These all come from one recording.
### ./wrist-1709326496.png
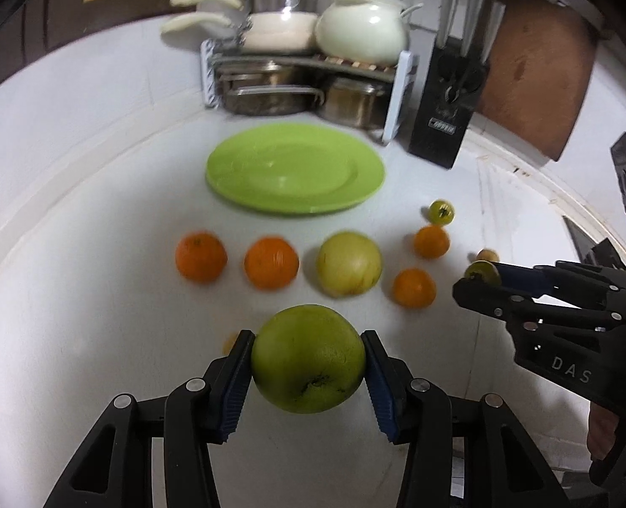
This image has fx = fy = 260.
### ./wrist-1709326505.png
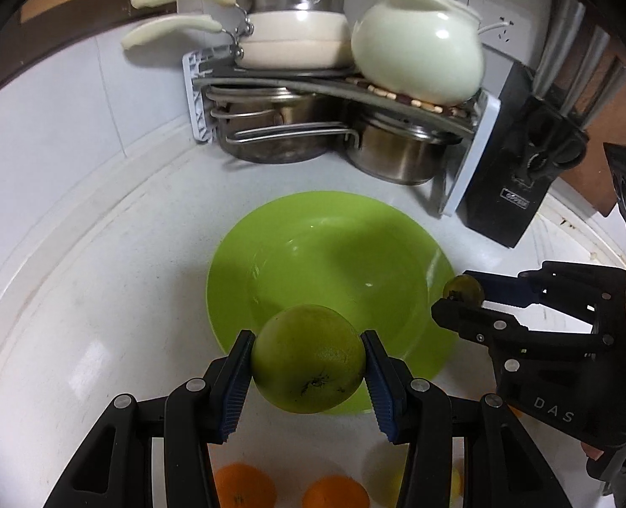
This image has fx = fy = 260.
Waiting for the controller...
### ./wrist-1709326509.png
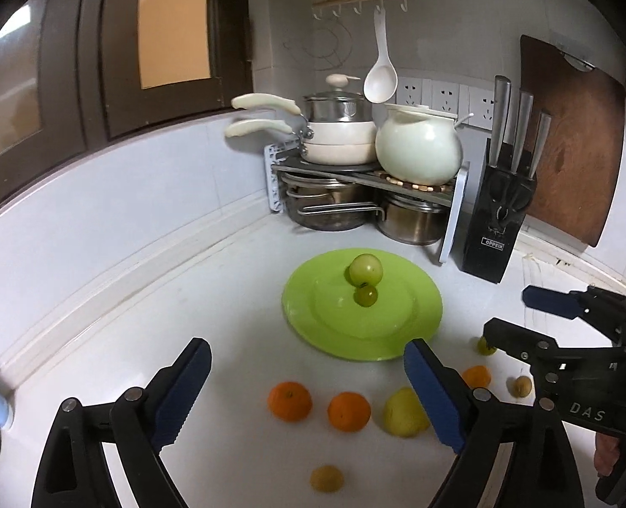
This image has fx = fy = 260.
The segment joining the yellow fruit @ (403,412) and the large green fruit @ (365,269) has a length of 20.9 cm.
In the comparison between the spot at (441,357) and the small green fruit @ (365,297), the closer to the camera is the spot at (441,357).
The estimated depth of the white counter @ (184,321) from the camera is 33.6 cm.
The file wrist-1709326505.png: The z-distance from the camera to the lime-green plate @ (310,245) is 25.1 cm.
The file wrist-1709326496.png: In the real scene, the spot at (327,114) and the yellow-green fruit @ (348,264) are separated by 38.1 cm, point to point.
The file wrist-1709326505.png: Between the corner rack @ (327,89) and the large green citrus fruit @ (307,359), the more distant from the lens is the corner rack.
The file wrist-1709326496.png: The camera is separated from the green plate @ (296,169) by 31.3 cm.
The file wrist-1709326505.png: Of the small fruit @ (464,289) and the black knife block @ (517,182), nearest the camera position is the small fruit.
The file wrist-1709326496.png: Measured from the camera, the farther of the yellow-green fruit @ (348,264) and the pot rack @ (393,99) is the pot rack.
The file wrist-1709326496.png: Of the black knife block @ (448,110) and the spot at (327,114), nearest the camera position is the black knife block @ (448,110).
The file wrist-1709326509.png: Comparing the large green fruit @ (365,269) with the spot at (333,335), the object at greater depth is the large green fruit @ (365,269).
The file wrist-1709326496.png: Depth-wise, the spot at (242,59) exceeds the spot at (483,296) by 23.9 cm.
